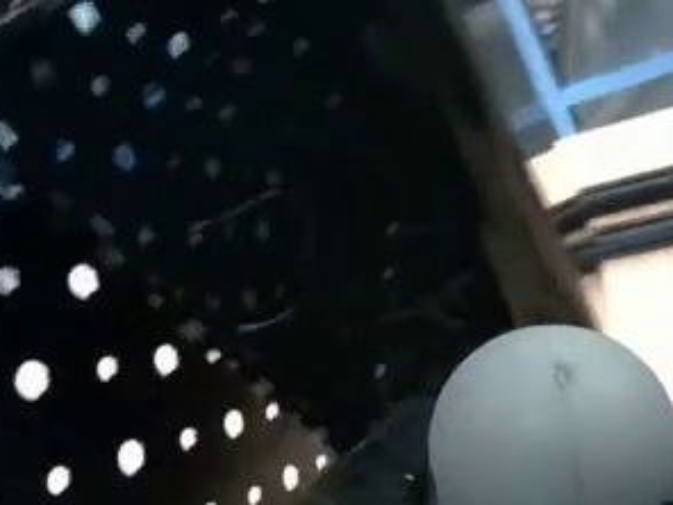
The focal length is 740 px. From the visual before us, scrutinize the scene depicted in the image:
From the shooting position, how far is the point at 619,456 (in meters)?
0.07

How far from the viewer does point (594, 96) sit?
6.290 ft

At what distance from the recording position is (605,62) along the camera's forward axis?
6.349 feet

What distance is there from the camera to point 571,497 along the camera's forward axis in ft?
0.24

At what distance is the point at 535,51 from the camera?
1.81 metres

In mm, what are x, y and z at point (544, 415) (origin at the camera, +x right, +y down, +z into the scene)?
(22, 17, 75)

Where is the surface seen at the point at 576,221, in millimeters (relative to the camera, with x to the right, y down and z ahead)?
(201, -27, 596)

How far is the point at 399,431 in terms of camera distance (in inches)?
3.56

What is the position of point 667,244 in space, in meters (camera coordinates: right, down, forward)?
(0.254, -0.008, 0.534)

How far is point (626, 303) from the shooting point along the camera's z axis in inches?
20.43

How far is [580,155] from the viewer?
0.66 meters

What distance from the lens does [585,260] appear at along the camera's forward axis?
1.871ft
